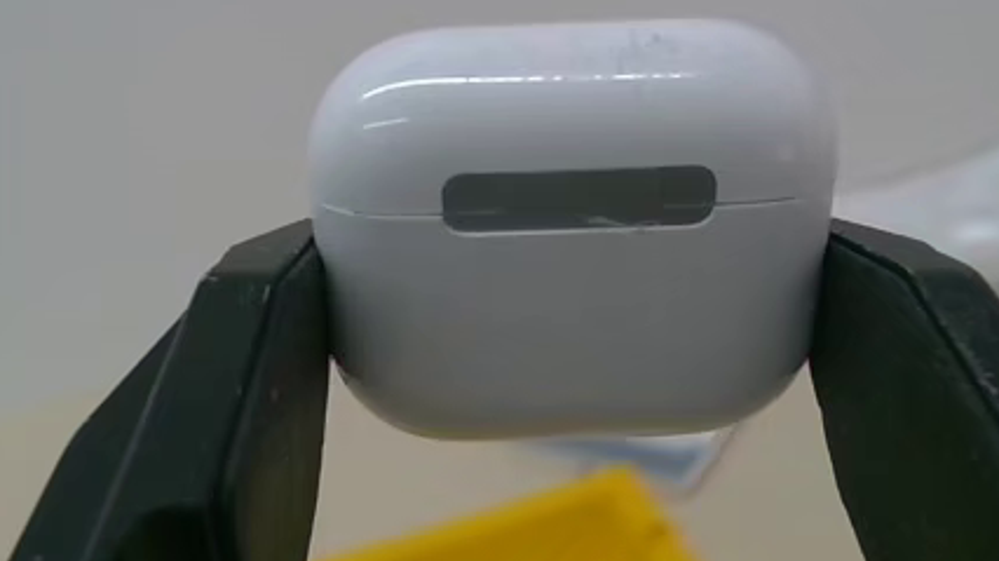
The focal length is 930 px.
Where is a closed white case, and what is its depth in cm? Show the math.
Location: (568, 221)
Edge pixels: (317, 239), (826, 220)
Apparent span = √((826 - 317)² + (239 - 220)²) = 509 px
Real span ≈ 4.7 cm
Depth = focal length × real span / apparent span = 930 × 4.7 / 509 = 8.6 cm
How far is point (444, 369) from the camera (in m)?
0.090
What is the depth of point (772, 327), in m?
0.088
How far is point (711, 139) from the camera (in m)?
0.082
